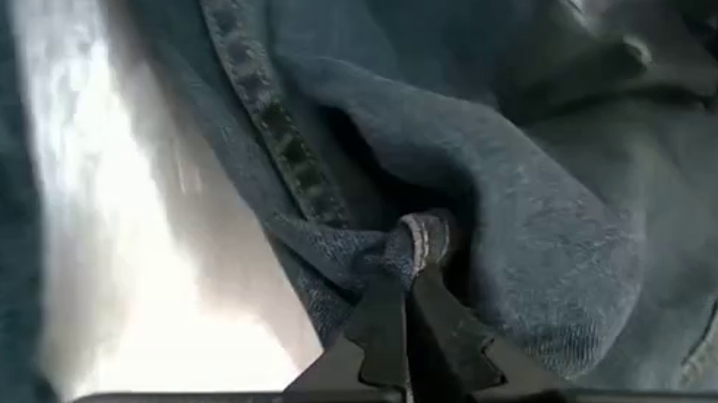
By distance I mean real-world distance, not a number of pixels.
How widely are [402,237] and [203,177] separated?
0.289ft

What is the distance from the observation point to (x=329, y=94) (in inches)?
5.29

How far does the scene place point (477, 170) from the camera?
12.1 centimetres

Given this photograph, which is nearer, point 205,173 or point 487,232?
point 487,232

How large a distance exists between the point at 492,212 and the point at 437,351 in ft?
0.186

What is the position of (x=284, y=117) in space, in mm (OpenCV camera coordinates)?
(-22, -24, 137)

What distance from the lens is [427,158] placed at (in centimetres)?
12.4

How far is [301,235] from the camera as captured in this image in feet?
0.416

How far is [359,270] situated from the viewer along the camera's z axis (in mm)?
122

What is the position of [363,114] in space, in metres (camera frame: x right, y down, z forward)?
(0.001, -0.024, 0.129)

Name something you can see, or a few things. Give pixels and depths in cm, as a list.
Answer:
- trousers (426,237): 11.6 cm

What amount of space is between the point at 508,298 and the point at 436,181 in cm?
3.5

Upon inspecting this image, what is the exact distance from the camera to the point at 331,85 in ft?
0.442

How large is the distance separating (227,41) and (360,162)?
2.13 inches

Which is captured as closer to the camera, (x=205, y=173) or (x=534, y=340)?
(x=534, y=340)

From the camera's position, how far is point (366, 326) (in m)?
0.076

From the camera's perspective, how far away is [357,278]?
0.122 metres
